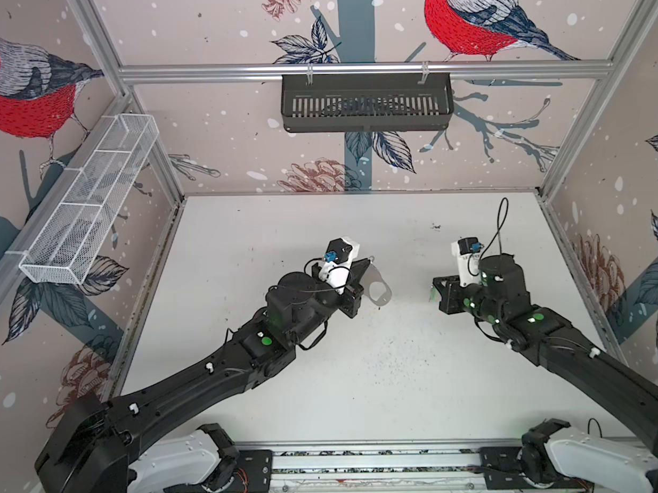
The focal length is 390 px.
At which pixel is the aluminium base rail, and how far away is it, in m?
(324, 486), 0.736 m
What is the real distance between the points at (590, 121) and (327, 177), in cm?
76.2
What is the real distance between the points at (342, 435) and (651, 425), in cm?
53.5
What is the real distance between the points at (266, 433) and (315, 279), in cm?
36.9
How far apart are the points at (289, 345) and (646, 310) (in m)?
0.798
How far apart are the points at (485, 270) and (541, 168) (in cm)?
74.5
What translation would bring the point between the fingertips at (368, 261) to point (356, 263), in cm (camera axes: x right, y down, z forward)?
-2.3, 0.0, -2.8
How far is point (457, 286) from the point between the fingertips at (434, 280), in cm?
10.6
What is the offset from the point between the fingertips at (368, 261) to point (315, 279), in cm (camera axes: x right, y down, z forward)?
-9.8, 3.0, -3.3
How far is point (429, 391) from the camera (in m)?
0.851
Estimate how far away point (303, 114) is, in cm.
96.3
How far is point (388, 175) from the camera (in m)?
1.248
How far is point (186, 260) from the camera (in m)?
1.096
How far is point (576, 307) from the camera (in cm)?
99.2
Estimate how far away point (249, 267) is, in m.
1.086
